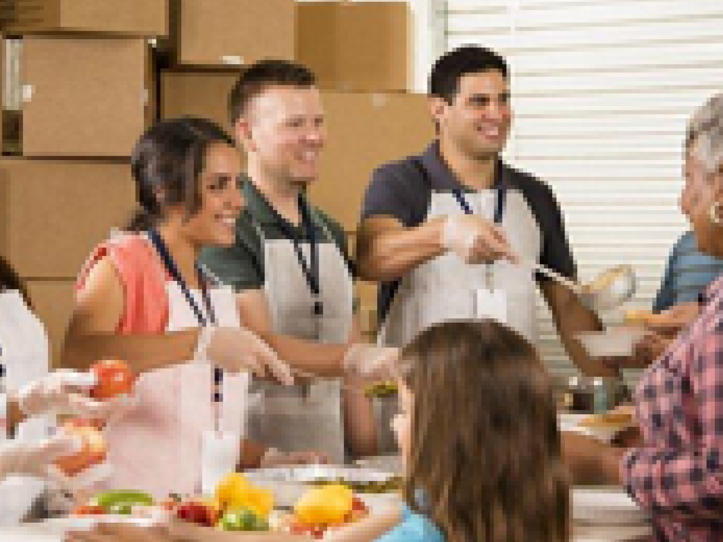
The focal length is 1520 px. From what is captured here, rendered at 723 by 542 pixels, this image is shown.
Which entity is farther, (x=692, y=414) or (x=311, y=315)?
(x=311, y=315)

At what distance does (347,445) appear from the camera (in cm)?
353

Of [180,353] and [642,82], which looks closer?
[180,353]

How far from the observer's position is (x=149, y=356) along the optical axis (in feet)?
9.44

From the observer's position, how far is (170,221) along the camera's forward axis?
3063mm

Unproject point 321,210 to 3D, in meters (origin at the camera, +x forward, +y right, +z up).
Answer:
(4.06, -0.11, 0.16)

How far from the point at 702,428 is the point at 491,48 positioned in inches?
116

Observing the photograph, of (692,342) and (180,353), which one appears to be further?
(180,353)

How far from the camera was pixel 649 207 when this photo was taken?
466 centimetres

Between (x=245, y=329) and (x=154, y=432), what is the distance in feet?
0.95

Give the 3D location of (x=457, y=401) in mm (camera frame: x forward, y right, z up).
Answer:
(1941, 123, -167)

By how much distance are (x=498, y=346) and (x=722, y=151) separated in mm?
480

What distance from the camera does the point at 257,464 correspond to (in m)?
3.07

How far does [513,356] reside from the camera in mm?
1967

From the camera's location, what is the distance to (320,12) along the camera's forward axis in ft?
14.8

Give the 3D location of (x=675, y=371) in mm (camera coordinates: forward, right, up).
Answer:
(2144, 443, -142)

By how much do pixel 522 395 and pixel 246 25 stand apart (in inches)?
95.3

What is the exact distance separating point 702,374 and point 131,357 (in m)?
1.22

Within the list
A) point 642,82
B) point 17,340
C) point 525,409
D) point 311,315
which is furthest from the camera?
point 642,82

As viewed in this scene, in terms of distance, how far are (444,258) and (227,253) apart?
24.9 inches

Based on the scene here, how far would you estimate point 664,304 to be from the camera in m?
3.93

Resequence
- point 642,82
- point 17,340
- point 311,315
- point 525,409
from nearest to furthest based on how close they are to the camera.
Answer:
point 525,409, point 17,340, point 311,315, point 642,82

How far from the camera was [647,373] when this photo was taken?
7.24 feet
